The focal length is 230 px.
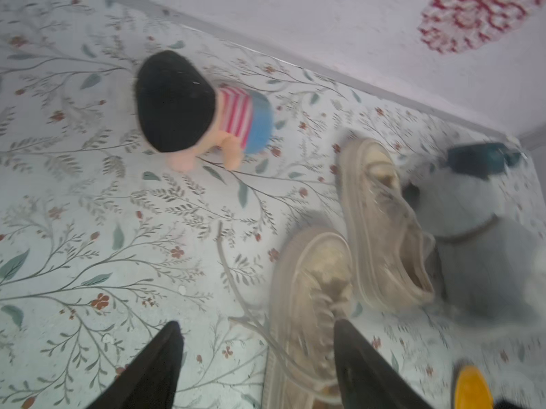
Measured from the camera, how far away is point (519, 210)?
1.696 feet

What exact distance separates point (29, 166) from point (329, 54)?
19.01 inches

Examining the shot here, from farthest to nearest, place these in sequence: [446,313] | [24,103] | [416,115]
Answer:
[416,115] → [446,313] → [24,103]

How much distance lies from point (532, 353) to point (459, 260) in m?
0.247

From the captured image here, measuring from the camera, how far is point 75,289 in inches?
9.19

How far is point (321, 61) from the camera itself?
444 mm

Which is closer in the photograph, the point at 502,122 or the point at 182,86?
the point at 182,86

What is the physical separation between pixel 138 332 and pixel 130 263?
0.232ft

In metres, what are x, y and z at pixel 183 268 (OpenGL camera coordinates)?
(-0.109, -0.072, -0.273)

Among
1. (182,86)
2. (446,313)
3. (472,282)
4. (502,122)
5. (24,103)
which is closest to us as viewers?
(182,86)

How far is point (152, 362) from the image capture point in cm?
7.0

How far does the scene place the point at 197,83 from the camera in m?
0.237

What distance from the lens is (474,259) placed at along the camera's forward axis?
0.357 m

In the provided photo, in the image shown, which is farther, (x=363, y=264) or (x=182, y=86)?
(x=363, y=264)

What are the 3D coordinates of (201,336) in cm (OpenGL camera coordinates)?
(-8.3, -14.3, -26.3)

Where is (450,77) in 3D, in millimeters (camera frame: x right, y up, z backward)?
(366, 247, -489)

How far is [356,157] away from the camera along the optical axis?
346 mm

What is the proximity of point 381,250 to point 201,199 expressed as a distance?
24.7 centimetres

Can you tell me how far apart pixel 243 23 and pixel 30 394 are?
1.714ft

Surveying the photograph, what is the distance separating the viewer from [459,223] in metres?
0.363

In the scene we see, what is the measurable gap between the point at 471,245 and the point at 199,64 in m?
0.490

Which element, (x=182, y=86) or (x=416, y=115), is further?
(x=416, y=115)

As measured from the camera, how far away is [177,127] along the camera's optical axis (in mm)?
220
